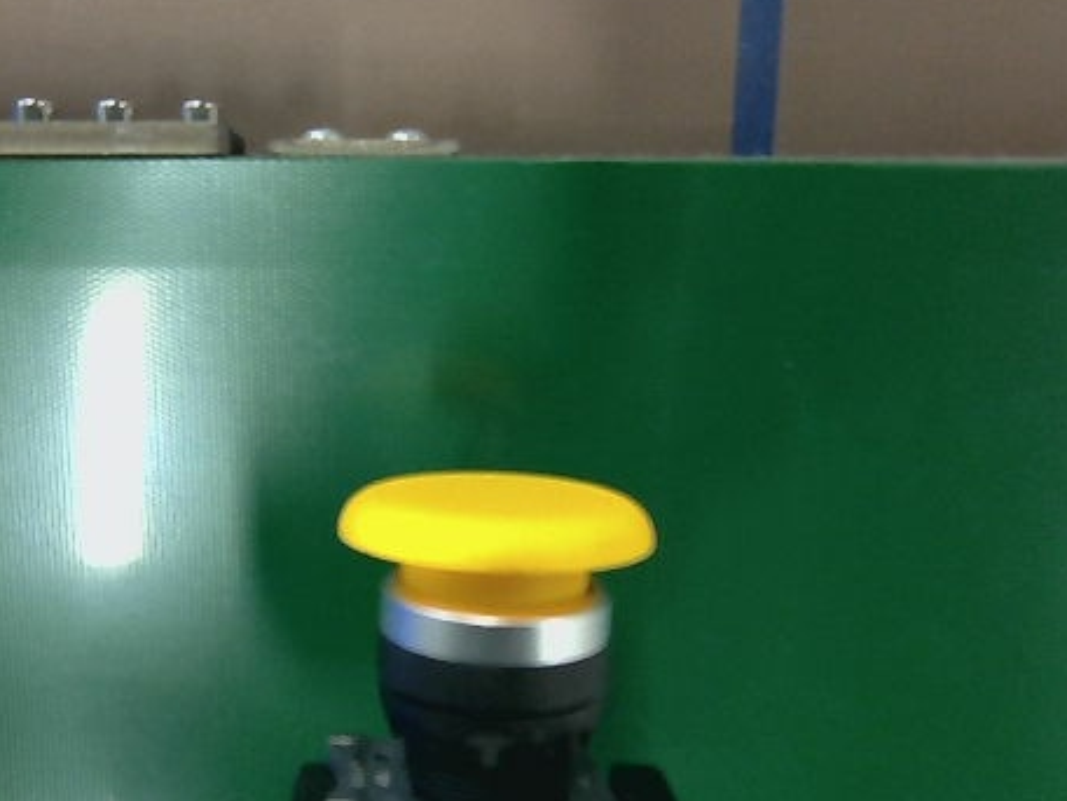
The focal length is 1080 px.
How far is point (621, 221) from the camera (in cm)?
18.5
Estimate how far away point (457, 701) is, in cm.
13.7
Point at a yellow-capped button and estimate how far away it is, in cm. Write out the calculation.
Location: (494, 544)
Edges: (339, 533), (649, 554)
Span in pixels = √((649 - 339)² + (554 - 533)²) = 311 px
Real span ≈ 4.4 cm
Depth = focal length · real span / span in pixels = 1080 · 4.4 / 311 = 15.3 cm
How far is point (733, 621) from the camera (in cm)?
19.7
